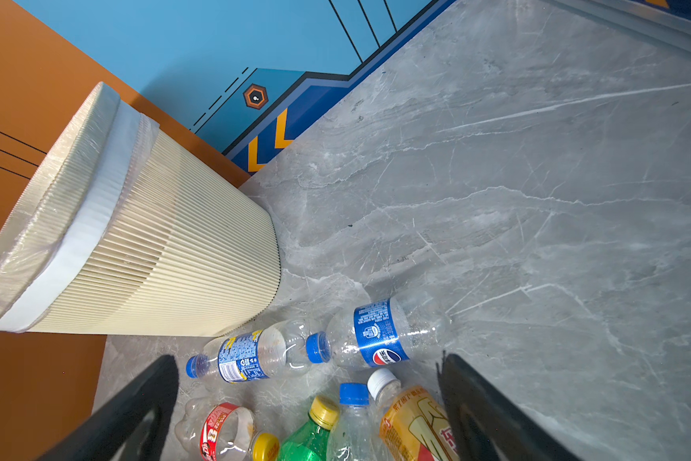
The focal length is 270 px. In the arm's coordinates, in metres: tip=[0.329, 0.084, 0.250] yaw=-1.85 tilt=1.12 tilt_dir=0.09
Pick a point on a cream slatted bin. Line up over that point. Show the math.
Cream slatted bin: pixel (166, 256)
Going straight down, the gripper lands at: (450, 375)
Gap right in the picture ≈ -0.215 m
Gap up in the picture ≈ 0.106 m
Picture right, in the arm's axes = (cos(yaw), sin(yaw)) = (cos(-1.85), sin(-1.85)) = (-0.276, -0.961)
Picture up, in the arm's axes = (-sin(yaw), cos(yaw)) = (0.961, -0.276)
Move = gap right * picture right + gap up * picture up = -0.215 * (-0.276, -0.961) + 0.106 * (0.961, -0.276) = (0.161, 0.177) m
New position = tip + move = (0.329, 0.084) + (0.161, 0.177) = (0.490, 0.261) m
Length of the move = sqrt(0.161^2 + 0.177^2) = 0.239 m
Lined up before moving (within 0.02 m)? 0.239 >= 0.02, so no
